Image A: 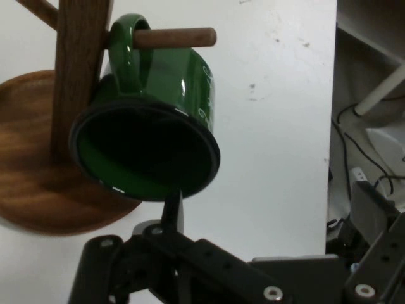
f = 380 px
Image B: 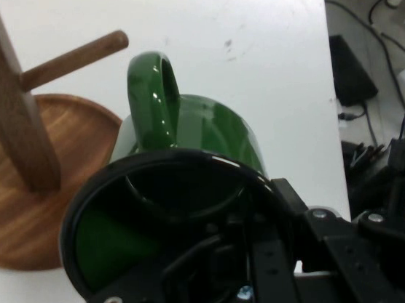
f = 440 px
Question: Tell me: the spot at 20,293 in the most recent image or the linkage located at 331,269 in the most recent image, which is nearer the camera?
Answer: the linkage located at 331,269 in the most recent image

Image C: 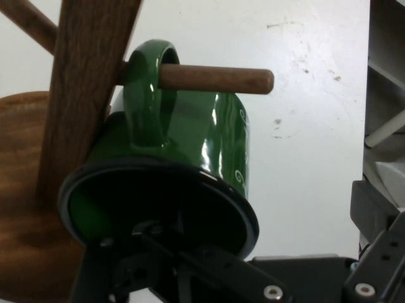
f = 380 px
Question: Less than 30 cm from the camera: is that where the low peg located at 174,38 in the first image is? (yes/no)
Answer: yes

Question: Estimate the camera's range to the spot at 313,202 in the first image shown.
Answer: 39.2 cm

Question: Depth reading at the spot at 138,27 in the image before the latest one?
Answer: 43.1 cm

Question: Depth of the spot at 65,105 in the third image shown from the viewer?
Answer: 16.6 cm

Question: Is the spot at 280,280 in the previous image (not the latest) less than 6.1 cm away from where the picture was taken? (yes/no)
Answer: no

